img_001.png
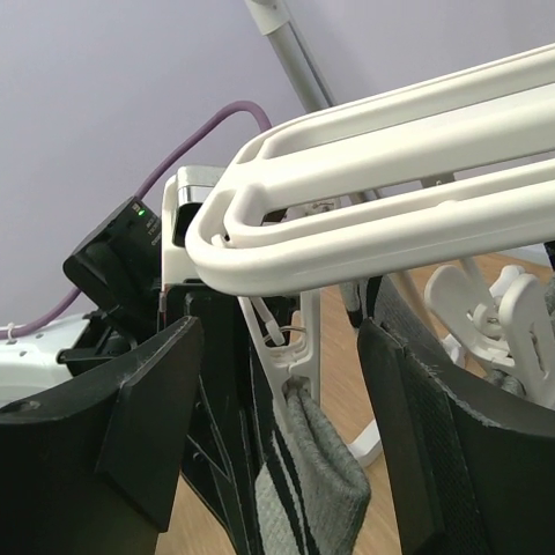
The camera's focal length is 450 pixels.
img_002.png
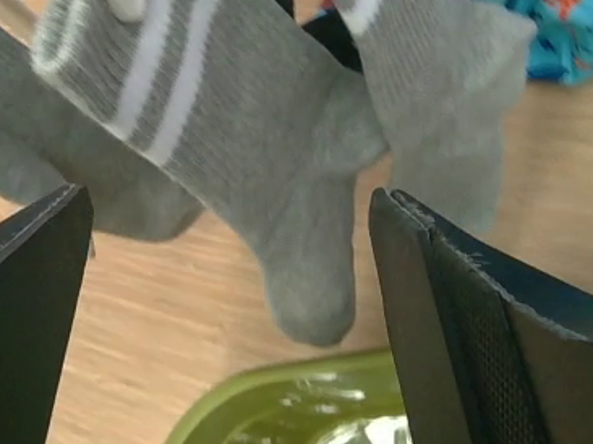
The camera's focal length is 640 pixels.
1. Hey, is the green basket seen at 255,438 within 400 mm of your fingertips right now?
yes
